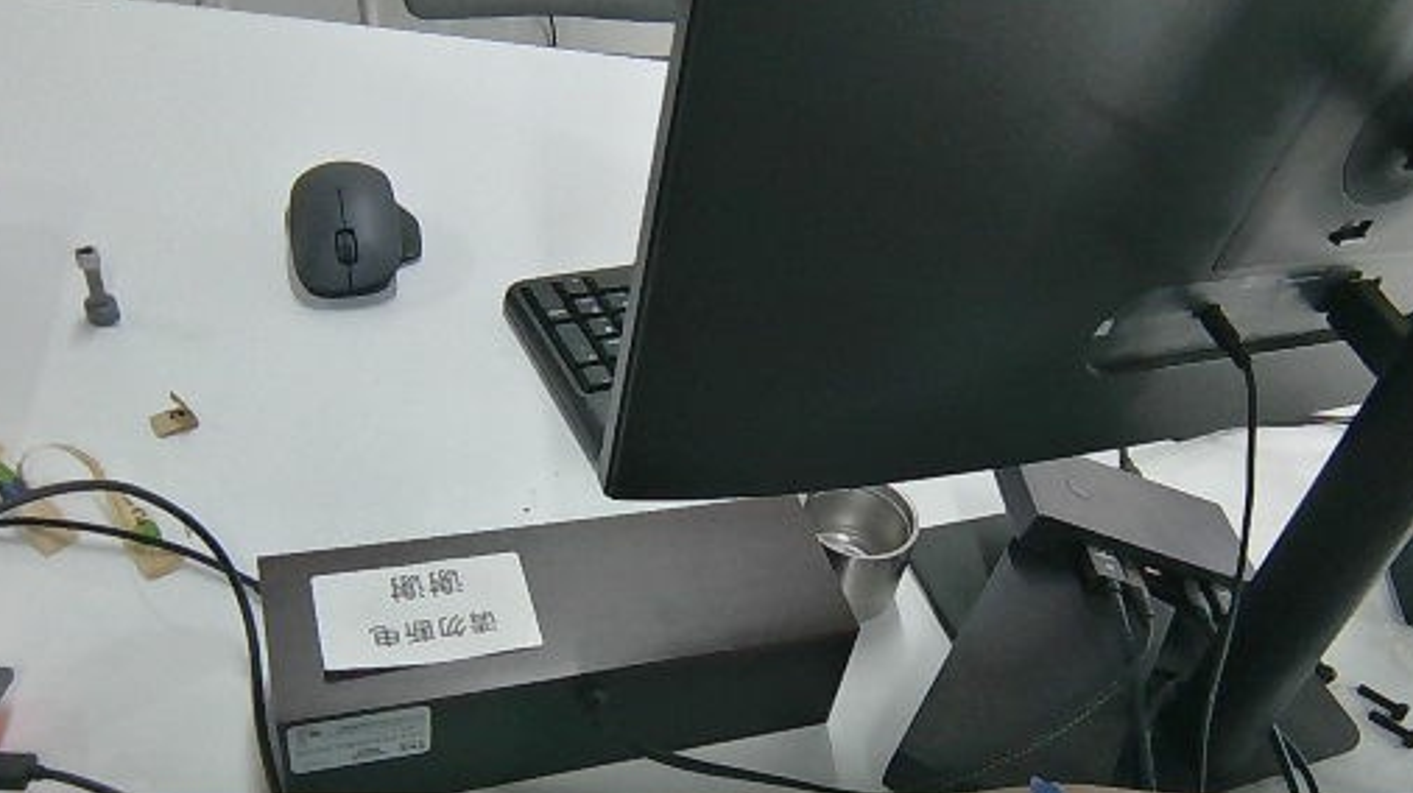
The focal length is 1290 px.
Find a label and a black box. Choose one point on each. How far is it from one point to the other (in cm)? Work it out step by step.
Label: pixel (450, 610), depth ≈ 50.0 cm
Black box: pixel (699, 624), depth ≈ 51.8 cm
Offset in the image plane ≈ 9.5 cm
Depth offset = 51.8 - 50.0 = 1.8 cm
Distance = √(offset in the image plane² + depth offset²) = √(9.5² + 1.8²) = 9.7 cm
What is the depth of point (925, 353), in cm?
44.3
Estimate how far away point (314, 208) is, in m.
0.71
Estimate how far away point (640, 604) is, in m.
0.52
